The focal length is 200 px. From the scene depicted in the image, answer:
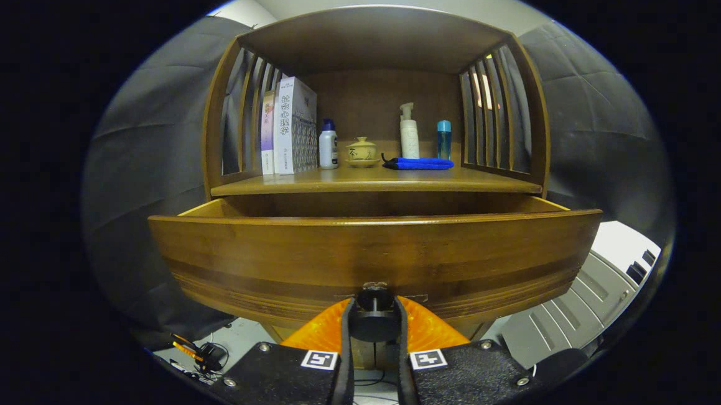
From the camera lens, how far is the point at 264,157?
42.1 centimetres

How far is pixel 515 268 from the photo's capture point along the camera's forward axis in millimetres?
131

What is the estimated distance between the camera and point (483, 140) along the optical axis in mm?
409

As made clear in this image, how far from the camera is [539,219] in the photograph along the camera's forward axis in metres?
0.118

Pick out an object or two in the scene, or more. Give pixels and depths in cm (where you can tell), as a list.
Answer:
- counter (374,181): 25.7 cm
- dark knob (374,297)
- blue cloth (419,163): 40.9 cm
- drawer (374,256): 13.6 cm

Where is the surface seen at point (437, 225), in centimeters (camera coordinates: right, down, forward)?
(5.0, 1.7, 12.7)

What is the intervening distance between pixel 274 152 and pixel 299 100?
14.5 centimetres

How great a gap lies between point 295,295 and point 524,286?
0.721ft

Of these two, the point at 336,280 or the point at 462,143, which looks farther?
the point at 462,143

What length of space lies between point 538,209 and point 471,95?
40.9 centimetres

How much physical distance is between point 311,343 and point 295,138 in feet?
1.333

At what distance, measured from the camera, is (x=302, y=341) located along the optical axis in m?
0.074

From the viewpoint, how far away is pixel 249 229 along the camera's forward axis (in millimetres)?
138

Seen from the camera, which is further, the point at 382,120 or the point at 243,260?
the point at 382,120

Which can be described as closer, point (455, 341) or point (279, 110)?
point (455, 341)

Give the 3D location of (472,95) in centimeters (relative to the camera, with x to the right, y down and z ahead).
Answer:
(29.3, -33.9, 41.6)

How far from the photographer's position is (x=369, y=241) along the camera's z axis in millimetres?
133

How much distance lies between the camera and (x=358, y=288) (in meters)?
0.144
